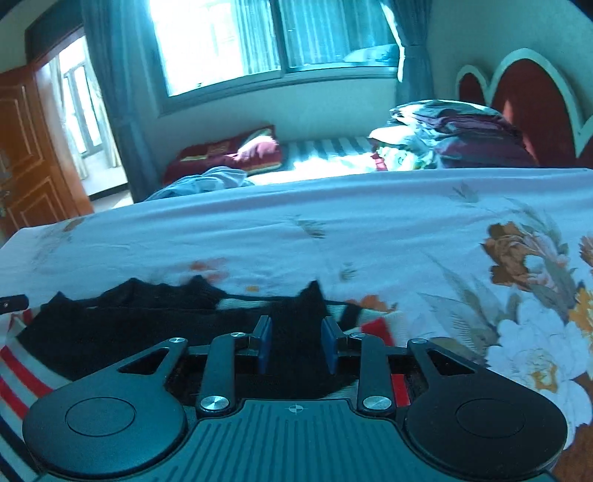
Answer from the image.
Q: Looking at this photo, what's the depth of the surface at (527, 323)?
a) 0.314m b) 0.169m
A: b
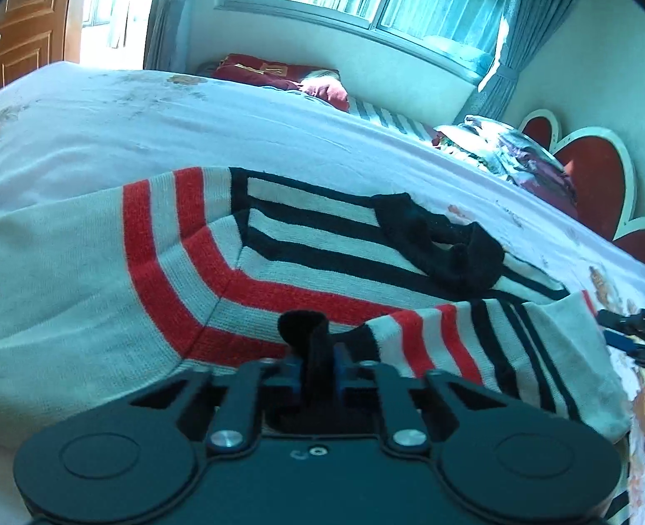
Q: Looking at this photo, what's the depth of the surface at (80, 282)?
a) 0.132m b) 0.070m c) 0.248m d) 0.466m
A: a
